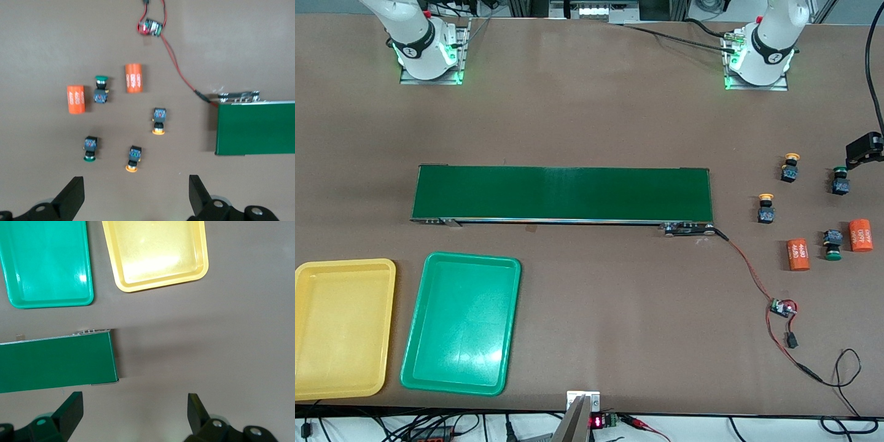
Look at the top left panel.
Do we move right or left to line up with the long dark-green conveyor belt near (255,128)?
right
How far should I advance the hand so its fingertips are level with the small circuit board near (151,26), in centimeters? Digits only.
34.9
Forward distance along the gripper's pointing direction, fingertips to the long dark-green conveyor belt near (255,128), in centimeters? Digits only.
32.2
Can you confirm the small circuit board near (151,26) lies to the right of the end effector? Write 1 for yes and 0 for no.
1
